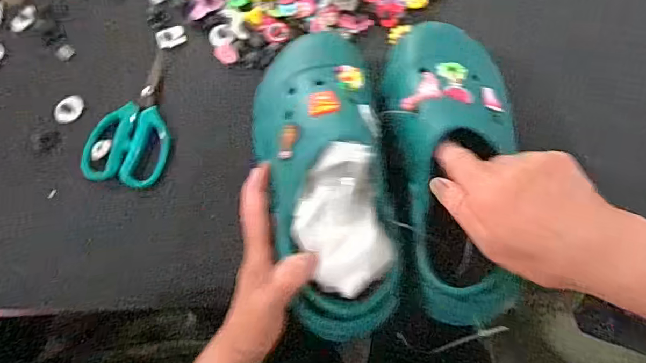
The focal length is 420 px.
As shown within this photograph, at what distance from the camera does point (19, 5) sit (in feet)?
1.653

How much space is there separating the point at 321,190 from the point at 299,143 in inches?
1.82

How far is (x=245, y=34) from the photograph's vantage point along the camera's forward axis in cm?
47.1

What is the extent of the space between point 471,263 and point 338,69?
0.621 feet

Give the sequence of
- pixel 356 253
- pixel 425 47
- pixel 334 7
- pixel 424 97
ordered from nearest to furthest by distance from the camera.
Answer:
pixel 356 253 < pixel 424 97 < pixel 425 47 < pixel 334 7

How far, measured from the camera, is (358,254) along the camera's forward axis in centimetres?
29.5

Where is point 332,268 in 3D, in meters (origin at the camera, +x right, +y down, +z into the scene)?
(0.007, 0.060, 0.297)

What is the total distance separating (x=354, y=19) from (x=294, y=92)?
0.169 metres

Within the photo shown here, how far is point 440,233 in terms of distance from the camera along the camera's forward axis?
314mm

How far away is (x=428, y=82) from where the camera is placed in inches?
13.43

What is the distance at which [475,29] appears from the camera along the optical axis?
681mm

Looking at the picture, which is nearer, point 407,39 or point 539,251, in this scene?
point 539,251

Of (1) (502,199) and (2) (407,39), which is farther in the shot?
(2) (407,39)

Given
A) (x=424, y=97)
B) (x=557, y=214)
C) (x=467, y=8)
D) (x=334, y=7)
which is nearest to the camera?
(x=557, y=214)

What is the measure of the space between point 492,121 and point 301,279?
7.69 inches

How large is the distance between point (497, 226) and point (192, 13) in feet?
1.317

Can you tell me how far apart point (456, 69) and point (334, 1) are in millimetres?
187

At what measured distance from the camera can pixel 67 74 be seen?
0.491 metres

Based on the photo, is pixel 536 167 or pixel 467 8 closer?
pixel 536 167

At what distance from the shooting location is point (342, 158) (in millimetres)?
294

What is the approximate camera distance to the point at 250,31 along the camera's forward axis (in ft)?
1.547

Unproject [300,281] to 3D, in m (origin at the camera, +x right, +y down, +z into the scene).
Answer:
(-0.016, 0.071, 0.305)

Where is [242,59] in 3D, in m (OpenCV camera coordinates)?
(-0.089, -0.135, 0.468)
